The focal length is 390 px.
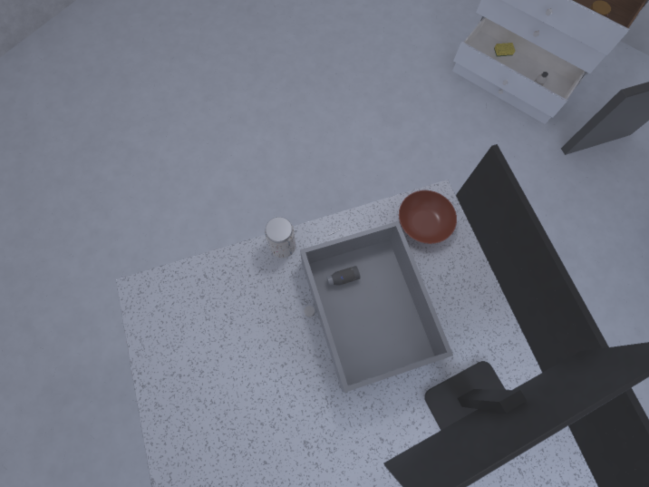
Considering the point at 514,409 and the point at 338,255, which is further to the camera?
the point at 338,255

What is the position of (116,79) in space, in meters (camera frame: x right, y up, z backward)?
(-1.258, 0.991, -2.411)

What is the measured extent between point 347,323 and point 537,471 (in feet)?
2.08

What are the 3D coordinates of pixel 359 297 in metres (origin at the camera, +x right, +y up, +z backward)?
(0.106, -0.163, -1.194)

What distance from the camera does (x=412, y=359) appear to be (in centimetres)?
113.3

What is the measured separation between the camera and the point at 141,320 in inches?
45.68

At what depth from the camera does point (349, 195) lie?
7.131 ft

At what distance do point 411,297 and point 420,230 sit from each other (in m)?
0.22

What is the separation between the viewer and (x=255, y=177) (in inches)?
86.65

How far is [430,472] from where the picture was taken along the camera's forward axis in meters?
0.72

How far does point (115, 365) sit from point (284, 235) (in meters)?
1.29

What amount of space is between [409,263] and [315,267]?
0.938ft

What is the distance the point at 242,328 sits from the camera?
1.16 metres

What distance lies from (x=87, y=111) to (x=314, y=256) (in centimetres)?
195.9

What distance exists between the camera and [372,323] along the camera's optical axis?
1.17 metres

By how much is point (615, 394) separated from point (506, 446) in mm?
200

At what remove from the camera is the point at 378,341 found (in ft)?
3.77

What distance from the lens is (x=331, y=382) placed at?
111.1cm

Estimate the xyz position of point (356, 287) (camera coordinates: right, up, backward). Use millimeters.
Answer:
(98, -134, -1204)
